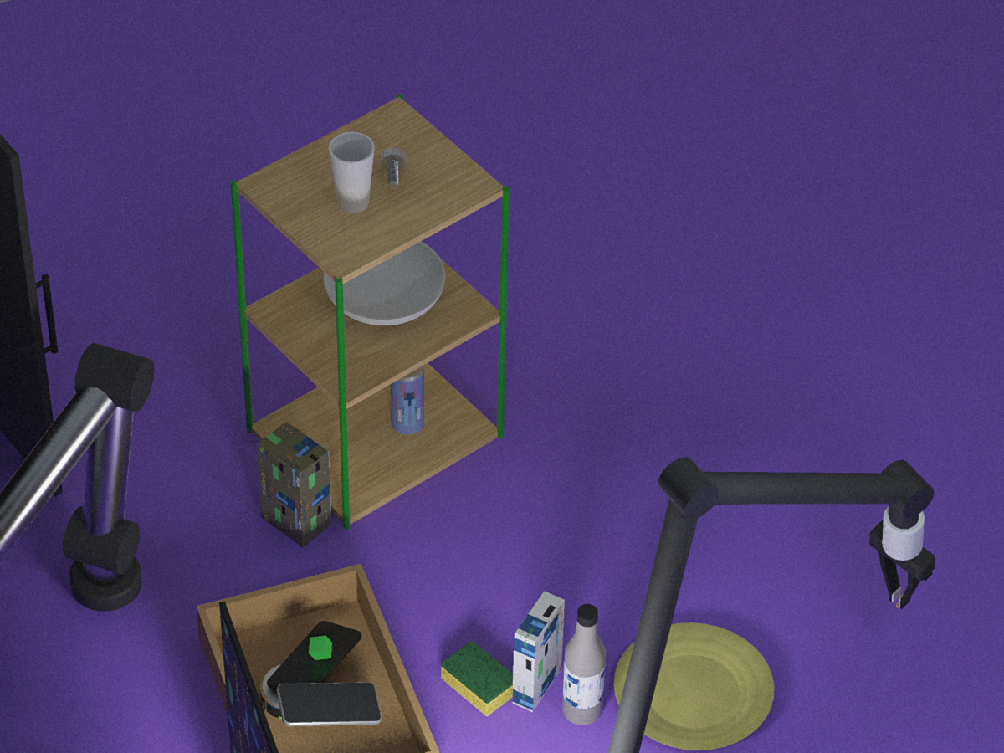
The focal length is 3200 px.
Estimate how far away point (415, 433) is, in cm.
514.6
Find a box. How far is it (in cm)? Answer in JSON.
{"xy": [294, 484], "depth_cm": 489.5}
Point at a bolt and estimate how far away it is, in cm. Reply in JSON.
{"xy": [393, 165], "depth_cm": 475.4}
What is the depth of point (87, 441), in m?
4.701
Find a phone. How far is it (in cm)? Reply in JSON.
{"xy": [305, 663], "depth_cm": 477.4}
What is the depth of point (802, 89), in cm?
574.6
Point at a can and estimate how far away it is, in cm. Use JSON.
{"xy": [408, 402], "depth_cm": 508.3}
